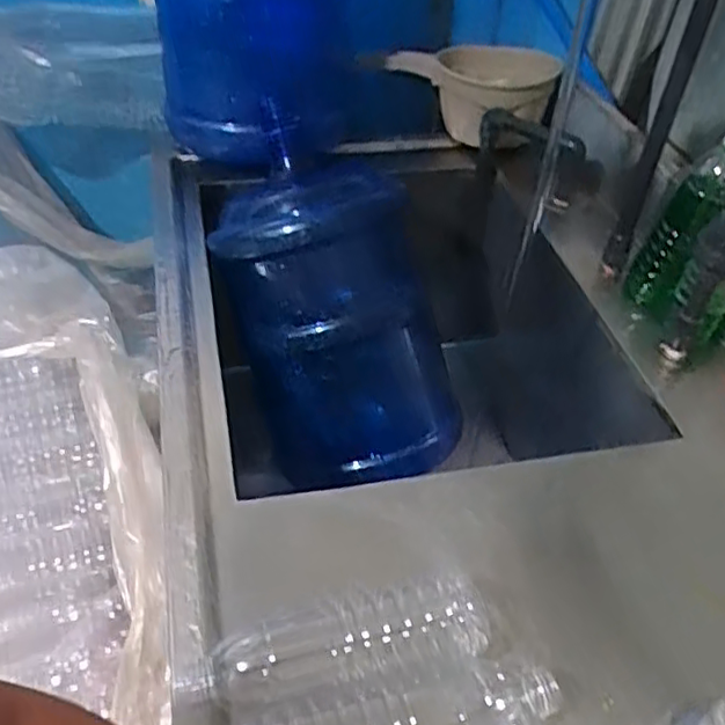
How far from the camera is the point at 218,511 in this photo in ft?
1.981

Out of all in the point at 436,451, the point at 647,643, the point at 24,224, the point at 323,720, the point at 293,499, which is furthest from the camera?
the point at 24,224

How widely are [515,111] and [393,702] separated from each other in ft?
2.692

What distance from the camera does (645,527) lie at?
2.271 feet

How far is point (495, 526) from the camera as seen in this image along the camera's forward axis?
67.2cm

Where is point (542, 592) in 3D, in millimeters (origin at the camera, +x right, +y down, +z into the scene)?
(173, 221, 694)

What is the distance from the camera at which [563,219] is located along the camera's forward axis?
1010mm

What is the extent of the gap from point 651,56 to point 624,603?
852 mm

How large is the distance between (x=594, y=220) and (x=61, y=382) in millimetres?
734

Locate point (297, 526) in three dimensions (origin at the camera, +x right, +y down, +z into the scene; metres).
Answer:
(-0.055, 0.138, 0.608)

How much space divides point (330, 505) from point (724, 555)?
373 millimetres

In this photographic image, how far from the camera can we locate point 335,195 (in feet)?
2.823

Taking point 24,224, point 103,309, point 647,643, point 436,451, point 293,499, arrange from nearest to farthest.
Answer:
1. point 293,499
2. point 647,643
3. point 103,309
4. point 436,451
5. point 24,224

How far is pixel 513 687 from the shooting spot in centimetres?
49.0

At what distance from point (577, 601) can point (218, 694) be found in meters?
0.372

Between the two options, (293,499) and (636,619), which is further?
(636,619)

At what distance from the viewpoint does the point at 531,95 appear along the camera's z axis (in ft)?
3.372

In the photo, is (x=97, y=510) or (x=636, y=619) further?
(x=97, y=510)

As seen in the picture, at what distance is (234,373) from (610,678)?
55.8 centimetres

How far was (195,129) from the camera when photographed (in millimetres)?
1121

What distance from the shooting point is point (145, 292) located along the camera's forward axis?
54.11 inches

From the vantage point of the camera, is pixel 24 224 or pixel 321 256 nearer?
pixel 321 256

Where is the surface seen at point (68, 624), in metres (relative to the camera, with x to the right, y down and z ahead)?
(-0.340, 0.304, 0.838)
